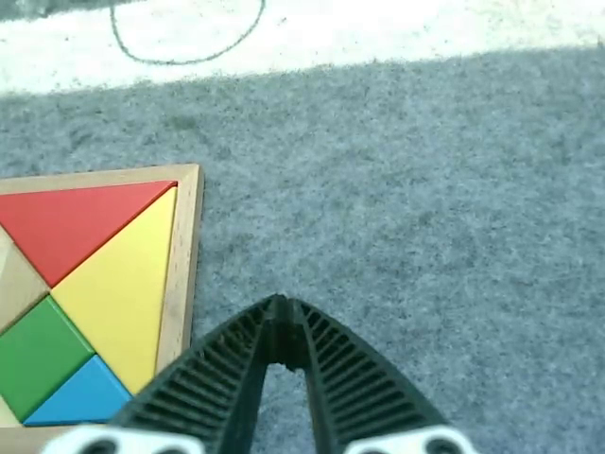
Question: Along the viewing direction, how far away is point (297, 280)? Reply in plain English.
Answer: Around 17.6 cm.

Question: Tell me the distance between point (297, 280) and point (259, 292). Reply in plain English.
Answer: My estimate is 1.6 cm.

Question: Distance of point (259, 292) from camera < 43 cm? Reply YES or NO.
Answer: YES

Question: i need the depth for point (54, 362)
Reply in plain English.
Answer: It's roughly 16.3 cm from the lens.

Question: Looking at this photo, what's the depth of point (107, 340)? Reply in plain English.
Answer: Maybe 16.6 cm.

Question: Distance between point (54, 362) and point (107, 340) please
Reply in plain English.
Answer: Just about 2.1 cm.

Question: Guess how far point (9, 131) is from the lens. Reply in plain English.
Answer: Looks like 23.1 cm.

